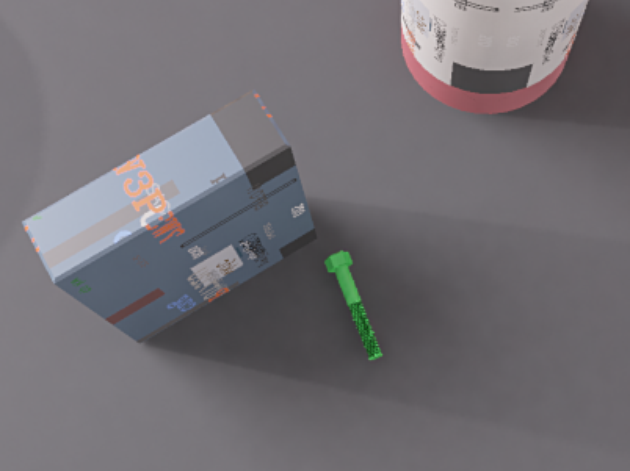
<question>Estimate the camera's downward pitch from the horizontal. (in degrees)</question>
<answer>74</answer>
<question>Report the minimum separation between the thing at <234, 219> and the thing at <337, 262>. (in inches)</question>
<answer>0.3</answer>
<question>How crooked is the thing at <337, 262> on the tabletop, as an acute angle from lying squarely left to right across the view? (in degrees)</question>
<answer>70</answer>
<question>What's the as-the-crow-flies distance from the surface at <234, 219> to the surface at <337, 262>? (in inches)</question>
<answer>2.0</answer>
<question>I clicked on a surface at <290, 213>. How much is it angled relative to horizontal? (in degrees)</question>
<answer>90</answer>
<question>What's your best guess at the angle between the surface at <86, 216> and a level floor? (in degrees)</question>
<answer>0</answer>
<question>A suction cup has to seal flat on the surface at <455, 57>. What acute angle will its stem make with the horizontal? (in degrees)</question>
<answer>0</answer>
